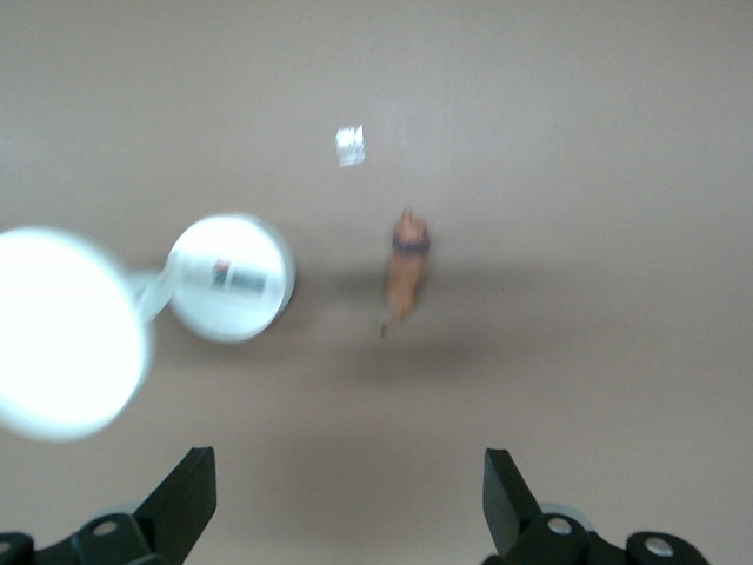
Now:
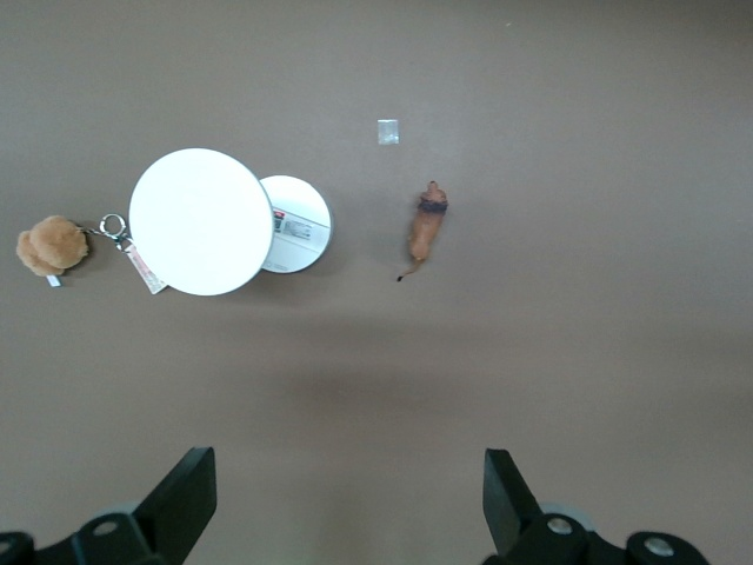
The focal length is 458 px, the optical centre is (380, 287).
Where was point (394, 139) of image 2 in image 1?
[359, 154]
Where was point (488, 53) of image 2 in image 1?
[472, 25]
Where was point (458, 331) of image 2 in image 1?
[463, 386]
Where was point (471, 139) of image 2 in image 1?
[459, 143]
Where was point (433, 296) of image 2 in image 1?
[428, 345]
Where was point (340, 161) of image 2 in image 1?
[294, 189]
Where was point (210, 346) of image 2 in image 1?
[168, 420]
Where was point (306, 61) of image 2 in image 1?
[236, 66]
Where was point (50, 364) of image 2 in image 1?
out of view
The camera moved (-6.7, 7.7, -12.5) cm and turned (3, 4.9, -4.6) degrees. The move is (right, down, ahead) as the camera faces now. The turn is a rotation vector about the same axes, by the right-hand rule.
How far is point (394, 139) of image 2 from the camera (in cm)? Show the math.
Same point in image 1: (359, 154)
Lens distortion: small
Corrected for the turn = (359, 154) rotated by (-3, -4.9, 4.6) degrees = (330, 176)
Shift in x = 330 - 394 = -64 px
Pixels from centre = 330 - 380 = -50 px
Depth = (focal length * move right - pixels from centre * move ahead) / shift = (458 * (-6.7) - (-50) * (-12.5)) / (-64) = (-3068.6 - 625) / (-64) = -3693.6 / (-64) = 57.7 cm
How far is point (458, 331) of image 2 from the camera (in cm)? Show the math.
Same point in image 1: (463, 386)
Lens distortion: small
Corrected for the turn = (463, 386) rotated by (-3, -4.9, 4.6) degrees = (415, 415)
Shift in y = 415 - 331 = 84 px
Pixels from centre = 415 - 287 = 128 px
Depth = (focal length * move down - pixels from centre * move ahead) / shift = (458 * 7.7 - 128 * (-12.5)) / 84 = (3526.6 - (-1600)) / 84 = 5126.6 / 84 = 61.0 cm
